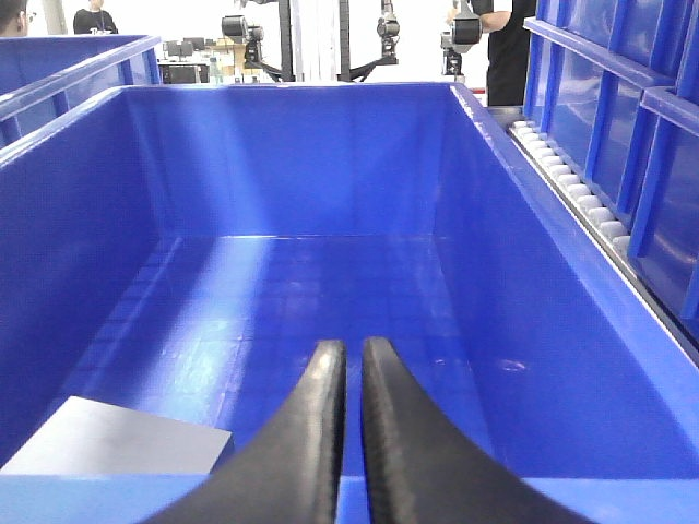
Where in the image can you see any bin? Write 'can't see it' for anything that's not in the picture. (513,218)
